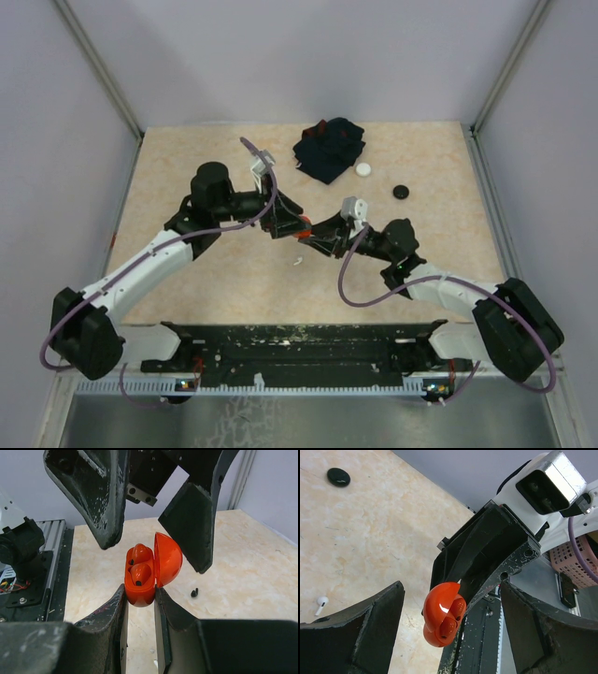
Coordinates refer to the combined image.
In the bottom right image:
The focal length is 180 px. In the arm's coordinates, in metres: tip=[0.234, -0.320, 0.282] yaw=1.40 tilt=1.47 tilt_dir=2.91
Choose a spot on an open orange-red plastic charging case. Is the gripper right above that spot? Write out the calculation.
Open orange-red plastic charging case: pixel (439, 611)
Going straight down, the gripper lands at: (452, 585)
Error right in the image ~ -0.011 m
Error up in the image ~ -0.023 m
Image right, in the arm's axes = (cos(yaw), sin(yaw)) = (cos(1.40), sin(1.40)) = (0.170, 0.985)
Image up, in the arm's axes = (-sin(yaw), cos(yaw)) = (-0.985, 0.170)
Move = error right * image right + error up * image up = -0.011 * (0.170, 0.985) + (-0.023) * (-0.985, 0.170) = (0.021, -0.015) m
Target = tip + move = (0.234, -0.320) + (0.021, -0.015) = (0.255, -0.335) m
Length of the move = sqrt(0.021**2 + (-0.015)**2) = 0.026 m
Lined up (within 0.02 m)? 0.026 >= 0.02, so no
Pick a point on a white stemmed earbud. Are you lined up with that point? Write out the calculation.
White stemmed earbud: pixel (321, 603)
Going straight down, the gripper lands at: (452, 585)
Error right in the image ~ -0.119 m
Error up in the image ~ 0.043 m (as if seen from straight overhead; perspective puts the point's pixel below the landing spot)
Image right, in the arm's axes = (cos(yaw), sin(yaw)) = (cos(1.40), sin(1.40)) = (0.170, 0.985)
Image up, in the arm's axes = (-sin(yaw), cos(yaw)) = (-0.985, 0.170)
Move = error right * image right + error up * image up = -0.119 * (0.170, 0.985) + 0.043 * (-0.985, 0.170) = (-0.063, -0.110) m
Target = tip + move = (0.234, -0.320) + (-0.063, -0.110) = (0.171, -0.430) m
Length of the move = sqrt((-0.063)**2 + (-0.110)**2) = 0.127 m
Lined up (within 0.02 m)? 0.127 >= 0.02, so no
